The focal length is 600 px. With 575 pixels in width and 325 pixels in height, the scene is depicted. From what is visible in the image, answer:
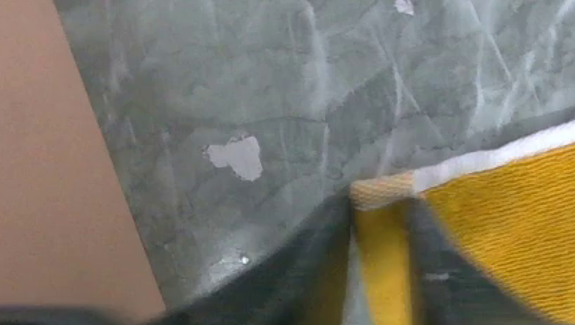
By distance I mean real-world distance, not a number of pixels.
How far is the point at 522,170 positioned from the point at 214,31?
0.084 m

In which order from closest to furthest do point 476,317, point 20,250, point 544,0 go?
point 476,317
point 20,250
point 544,0

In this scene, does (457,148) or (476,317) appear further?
(457,148)

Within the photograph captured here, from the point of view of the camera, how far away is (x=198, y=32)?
14.2 cm

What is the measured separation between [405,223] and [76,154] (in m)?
0.072

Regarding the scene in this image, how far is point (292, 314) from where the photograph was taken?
82 millimetres

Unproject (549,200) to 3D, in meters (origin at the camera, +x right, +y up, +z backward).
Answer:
(0.069, -0.010, -0.150)

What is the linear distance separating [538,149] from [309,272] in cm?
8.1

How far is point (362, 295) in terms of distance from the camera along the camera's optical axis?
0.086 metres

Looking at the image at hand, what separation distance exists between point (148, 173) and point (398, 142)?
6.1 centimetres

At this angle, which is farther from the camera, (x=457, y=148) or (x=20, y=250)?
(x=457, y=148)

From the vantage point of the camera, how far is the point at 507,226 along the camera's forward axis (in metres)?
0.153

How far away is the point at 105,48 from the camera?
0.144 meters

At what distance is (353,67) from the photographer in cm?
14.2

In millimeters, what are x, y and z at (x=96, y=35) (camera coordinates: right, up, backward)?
(-42, 29, -143)

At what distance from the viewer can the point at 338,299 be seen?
0.085 metres

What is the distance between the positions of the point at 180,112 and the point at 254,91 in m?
0.018

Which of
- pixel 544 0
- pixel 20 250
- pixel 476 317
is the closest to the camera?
pixel 476 317

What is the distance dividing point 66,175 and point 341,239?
5.8cm

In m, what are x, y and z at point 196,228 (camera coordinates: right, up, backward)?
(-0.022, -0.016, -0.157)

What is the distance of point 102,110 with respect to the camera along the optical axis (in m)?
0.149

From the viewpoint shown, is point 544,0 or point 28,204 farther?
point 544,0

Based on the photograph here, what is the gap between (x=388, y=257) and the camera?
10.1 centimetres
